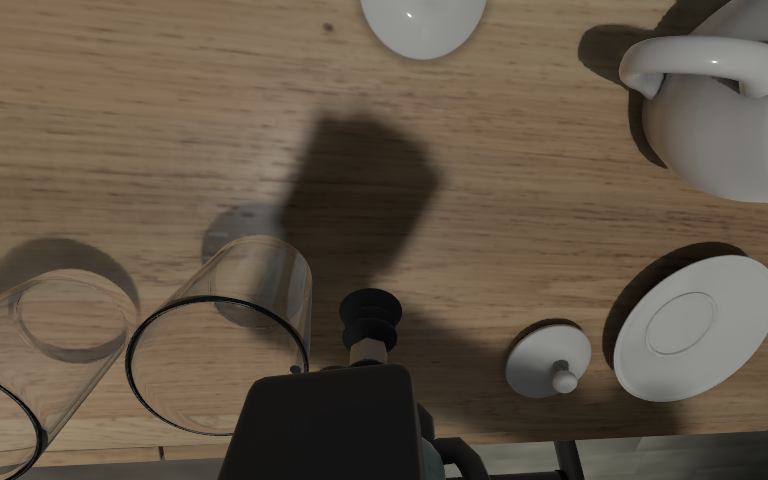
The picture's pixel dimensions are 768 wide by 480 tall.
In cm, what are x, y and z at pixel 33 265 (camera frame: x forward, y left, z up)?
(21.6, 22.6, -1.6)

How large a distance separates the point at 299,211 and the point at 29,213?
16.1 centimetres

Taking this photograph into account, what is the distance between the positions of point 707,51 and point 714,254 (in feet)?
0.73

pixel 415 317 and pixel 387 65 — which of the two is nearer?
pixel 387 65

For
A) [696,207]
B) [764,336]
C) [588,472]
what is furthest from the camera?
[588,472]

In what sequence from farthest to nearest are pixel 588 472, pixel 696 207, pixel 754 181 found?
1. pixel 588 472
2. pixel 696 207
3. pixel 754 181

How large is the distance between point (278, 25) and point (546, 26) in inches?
6.28

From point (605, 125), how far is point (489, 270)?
5.06 inches

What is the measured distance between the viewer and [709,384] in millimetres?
313

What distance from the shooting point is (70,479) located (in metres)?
1.32

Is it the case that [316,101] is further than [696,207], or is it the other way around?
[696,207]

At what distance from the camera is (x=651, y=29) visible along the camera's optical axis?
0.21 meters

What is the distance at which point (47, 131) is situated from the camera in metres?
0.19

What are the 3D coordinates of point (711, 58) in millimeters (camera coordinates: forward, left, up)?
(141, -138, 77)

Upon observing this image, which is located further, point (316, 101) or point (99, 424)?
point (99, 424)

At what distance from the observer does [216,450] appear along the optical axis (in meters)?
0.29

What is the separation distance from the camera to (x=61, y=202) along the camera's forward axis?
20.5cm

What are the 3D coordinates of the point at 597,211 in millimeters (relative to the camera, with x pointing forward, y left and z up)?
(255, -163, 22)

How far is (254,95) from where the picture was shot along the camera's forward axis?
7.78 inches

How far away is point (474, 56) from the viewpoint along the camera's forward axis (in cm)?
20.5

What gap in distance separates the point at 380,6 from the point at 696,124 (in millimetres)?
179

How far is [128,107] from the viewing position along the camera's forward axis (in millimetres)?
192
